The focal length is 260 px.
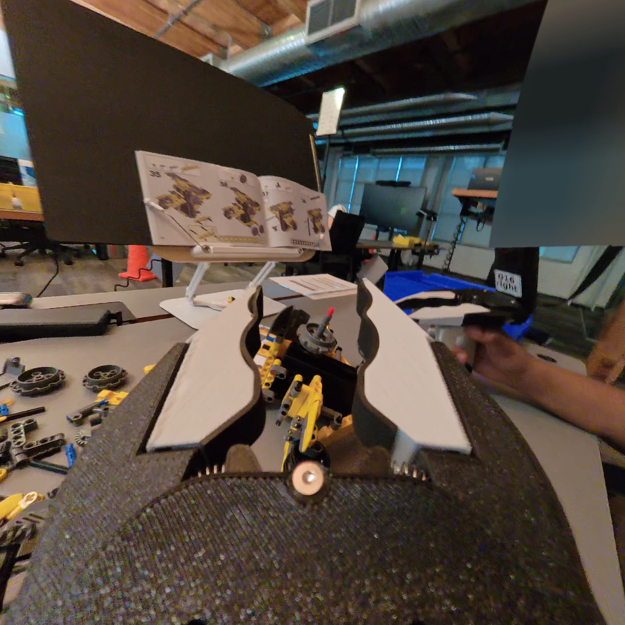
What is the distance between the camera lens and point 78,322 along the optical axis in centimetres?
37.1

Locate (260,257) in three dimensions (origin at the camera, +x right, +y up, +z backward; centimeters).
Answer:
(-9.3, 9.8, -46.6)

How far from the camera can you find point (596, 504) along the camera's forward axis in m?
0.244

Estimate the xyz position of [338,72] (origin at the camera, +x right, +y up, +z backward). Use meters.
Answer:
(0.438, 4.062, -4.443)

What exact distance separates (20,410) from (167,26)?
5.050 m

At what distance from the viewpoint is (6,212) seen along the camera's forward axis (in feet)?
3.565

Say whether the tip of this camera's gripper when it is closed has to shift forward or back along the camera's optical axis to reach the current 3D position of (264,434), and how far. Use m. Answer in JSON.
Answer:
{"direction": "forward", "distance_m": 0.111}

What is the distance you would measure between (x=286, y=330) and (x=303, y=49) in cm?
407.3

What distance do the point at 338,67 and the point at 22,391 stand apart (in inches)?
227.84

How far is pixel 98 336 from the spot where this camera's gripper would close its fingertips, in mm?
391

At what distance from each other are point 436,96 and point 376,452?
560.8cm

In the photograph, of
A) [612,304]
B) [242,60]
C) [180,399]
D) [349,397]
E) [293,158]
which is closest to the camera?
[180,399]

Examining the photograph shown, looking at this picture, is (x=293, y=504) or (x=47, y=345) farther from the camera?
(x=47, y=345)

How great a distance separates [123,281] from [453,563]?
11.237 ft

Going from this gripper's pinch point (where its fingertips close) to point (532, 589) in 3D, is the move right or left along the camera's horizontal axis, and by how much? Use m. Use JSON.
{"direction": "right", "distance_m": 0.033}

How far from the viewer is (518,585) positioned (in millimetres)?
40

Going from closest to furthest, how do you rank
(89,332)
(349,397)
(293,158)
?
1. (349,397)
2. (89,332)
3. (293,158)

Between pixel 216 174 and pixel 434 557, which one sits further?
pixel 216 174

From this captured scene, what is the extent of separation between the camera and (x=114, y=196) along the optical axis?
0.329 metres

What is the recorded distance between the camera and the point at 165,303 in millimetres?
525

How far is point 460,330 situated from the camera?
0.331 metres

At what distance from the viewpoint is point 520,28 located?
2878 mm

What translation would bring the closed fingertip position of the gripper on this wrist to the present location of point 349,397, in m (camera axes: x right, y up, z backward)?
(0.036, -0.097, -0.103)

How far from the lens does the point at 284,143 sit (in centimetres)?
51.6

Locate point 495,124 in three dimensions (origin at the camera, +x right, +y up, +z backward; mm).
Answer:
(3035, 3116, -4347)

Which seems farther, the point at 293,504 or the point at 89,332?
the point at 89,332

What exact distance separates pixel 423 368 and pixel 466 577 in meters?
0.050
